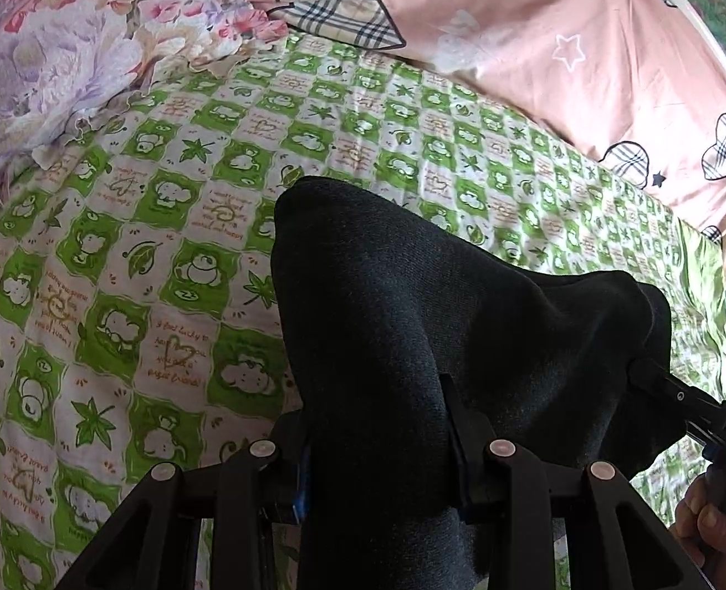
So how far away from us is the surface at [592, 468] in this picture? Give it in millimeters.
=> Looks like 63 millimeters.
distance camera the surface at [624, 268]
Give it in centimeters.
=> Looks like 38.4 centimeters.
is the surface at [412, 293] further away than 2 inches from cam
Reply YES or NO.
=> YES
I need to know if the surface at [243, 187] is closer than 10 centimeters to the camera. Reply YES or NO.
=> NO
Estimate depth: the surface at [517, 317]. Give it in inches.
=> 5.2 inches, roughly.
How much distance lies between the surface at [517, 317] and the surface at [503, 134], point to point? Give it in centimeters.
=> Straight line: 33.2 centimeters.
